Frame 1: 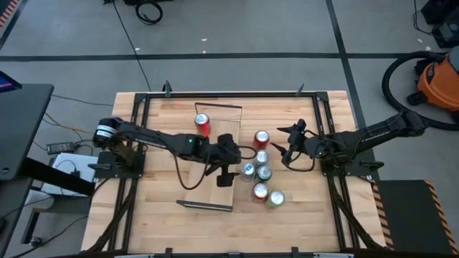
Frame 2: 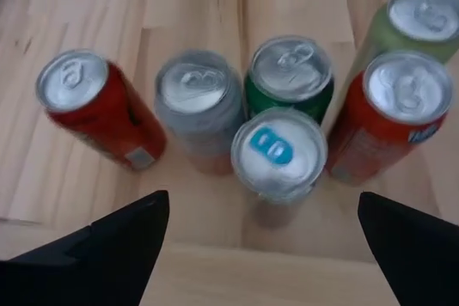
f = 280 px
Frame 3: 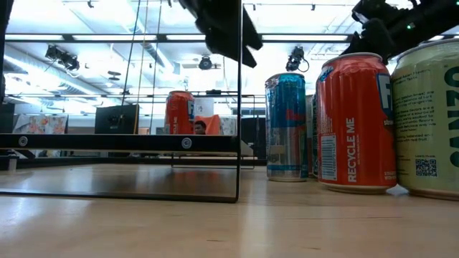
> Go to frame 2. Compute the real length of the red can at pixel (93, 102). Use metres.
0.128
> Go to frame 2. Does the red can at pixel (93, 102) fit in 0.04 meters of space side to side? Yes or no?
no
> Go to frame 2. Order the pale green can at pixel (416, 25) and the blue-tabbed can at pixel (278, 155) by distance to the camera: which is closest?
blue-tabbed can
